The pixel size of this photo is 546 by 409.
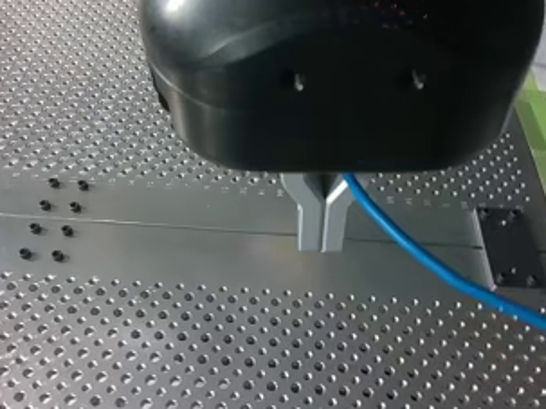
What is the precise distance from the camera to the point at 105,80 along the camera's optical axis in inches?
27.31

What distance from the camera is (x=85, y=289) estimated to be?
1.641ft

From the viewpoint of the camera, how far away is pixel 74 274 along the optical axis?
509 mm

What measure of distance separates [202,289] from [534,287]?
31.7 centimetres

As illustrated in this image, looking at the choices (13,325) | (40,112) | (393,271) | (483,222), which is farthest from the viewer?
(40,112)

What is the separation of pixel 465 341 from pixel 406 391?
0.254ft

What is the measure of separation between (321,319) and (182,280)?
13.4cm

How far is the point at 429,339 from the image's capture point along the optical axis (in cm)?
48.5

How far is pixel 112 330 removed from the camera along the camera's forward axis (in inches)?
18.79

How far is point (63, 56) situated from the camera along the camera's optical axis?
0.719 meters

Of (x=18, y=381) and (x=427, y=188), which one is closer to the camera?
(x=18, y=381)

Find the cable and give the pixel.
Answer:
(469, 287)

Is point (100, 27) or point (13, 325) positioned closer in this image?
point (13, 325)

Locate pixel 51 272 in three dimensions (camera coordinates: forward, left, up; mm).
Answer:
(510, 205, -64)

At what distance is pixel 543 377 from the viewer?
1.536 feet

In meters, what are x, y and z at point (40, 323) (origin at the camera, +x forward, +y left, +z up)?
(0.476, 0.201, -0.103)

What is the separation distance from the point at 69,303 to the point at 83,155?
186 millimetres

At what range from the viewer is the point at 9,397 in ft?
1.423
